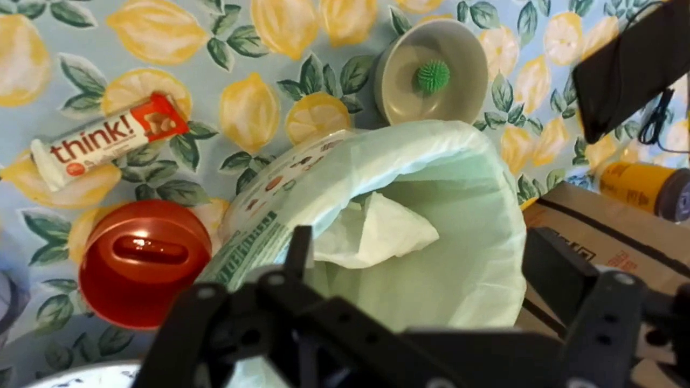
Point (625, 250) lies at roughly 52.5 cm from the camera.
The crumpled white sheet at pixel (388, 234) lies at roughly 36.2 cm from the camera.
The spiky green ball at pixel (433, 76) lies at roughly 48.1 cm from the camera.
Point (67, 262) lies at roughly 41.7 cm from the camera.
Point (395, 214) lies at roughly 36.3 cm from the camera.
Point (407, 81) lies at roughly 49.4 cm from the camera.
